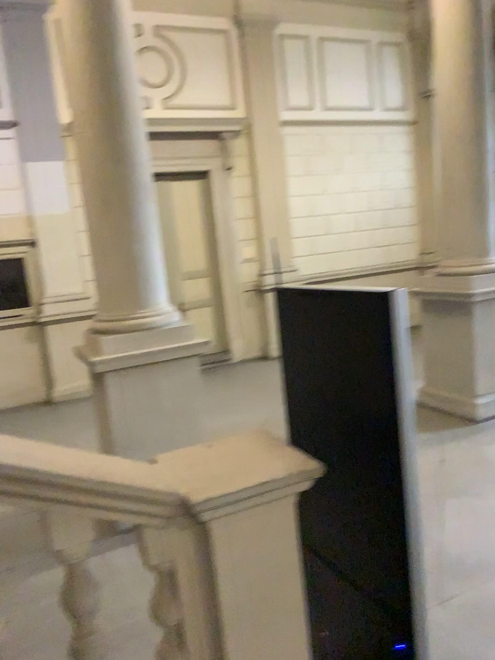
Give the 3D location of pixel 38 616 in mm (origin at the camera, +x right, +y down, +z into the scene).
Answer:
(-1219, 1674, 3189)

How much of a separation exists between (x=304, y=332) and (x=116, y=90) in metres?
2.74

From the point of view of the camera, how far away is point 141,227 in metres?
4.07

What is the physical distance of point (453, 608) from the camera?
288 cm

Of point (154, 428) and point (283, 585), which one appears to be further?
point (154, 428)

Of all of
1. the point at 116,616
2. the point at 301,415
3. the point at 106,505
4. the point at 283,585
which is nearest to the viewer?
the point at 106,505

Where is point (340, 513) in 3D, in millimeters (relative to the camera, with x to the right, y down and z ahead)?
(349, 702, 2084)

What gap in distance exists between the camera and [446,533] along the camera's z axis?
3.58 meters

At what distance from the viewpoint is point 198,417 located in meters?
4.38

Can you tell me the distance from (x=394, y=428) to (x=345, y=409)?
9.4 inches

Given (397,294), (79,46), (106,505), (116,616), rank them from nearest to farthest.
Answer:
1. (106,505)
2. (397,294)
3. (116,616)
4. (79,46)

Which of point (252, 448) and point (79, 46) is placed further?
point (79, 46)

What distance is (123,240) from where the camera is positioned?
13.3 ft

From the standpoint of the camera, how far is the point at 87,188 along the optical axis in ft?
13.0

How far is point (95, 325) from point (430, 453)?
9.95ft

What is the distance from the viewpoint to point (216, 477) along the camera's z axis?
67.0 inches

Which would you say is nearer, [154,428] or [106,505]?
[106,505]

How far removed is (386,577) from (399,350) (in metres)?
0.81

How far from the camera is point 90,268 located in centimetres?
408

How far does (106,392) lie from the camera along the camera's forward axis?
3.97m

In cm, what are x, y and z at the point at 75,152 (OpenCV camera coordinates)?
(-125, -127, 395)

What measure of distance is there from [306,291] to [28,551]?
10.1 ft

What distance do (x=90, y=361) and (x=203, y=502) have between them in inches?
99.3
